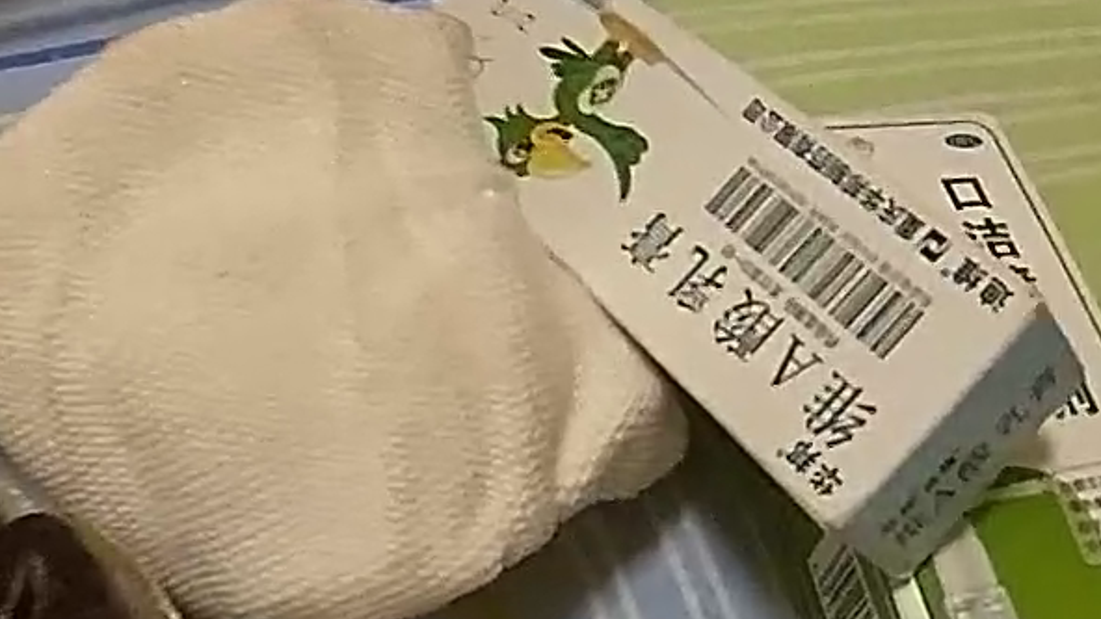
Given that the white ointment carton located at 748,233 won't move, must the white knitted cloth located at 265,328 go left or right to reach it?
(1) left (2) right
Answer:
2
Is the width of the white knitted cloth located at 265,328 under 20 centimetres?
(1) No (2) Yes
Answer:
2
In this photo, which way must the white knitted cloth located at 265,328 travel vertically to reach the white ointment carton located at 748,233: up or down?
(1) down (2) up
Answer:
2
